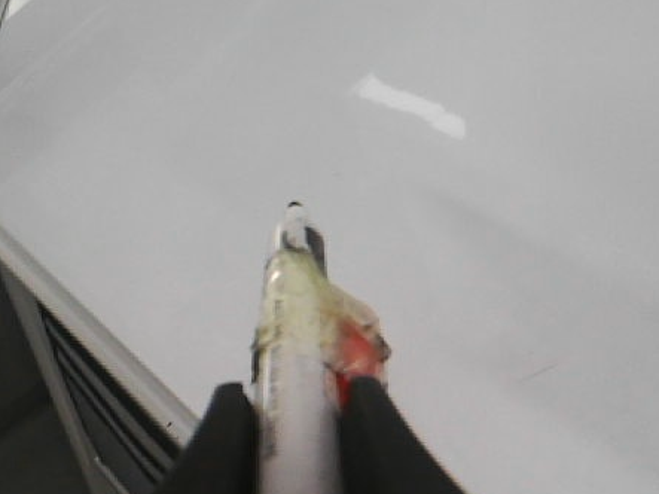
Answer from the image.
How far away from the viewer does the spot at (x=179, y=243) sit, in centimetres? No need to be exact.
41 centimetres
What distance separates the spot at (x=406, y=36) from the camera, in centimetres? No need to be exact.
32 centimetres
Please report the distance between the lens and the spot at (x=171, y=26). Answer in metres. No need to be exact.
0.41 metres
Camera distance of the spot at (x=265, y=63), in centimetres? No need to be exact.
37 centimetres
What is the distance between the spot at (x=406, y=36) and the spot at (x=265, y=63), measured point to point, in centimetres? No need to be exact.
8 centimetres
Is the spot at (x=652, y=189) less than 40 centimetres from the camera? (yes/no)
yes
